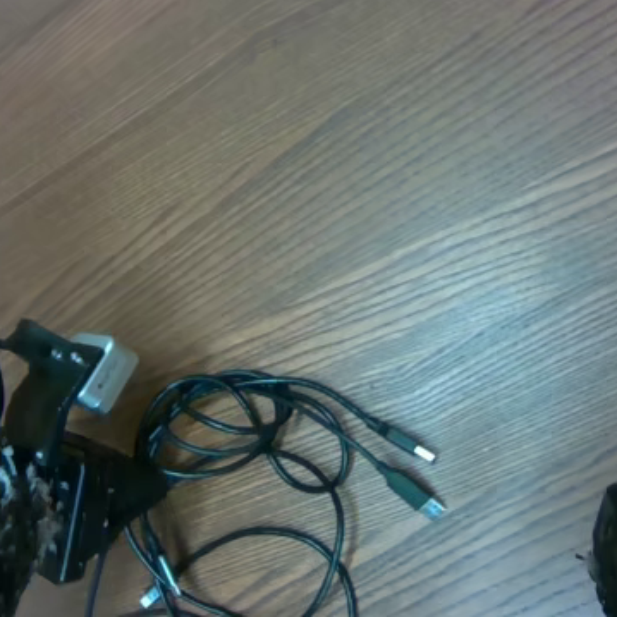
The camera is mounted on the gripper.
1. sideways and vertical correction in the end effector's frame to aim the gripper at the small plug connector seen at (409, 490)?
right by 5.1 cm, then down by 18.0 cm
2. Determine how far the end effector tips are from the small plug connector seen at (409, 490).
~27.4 cm
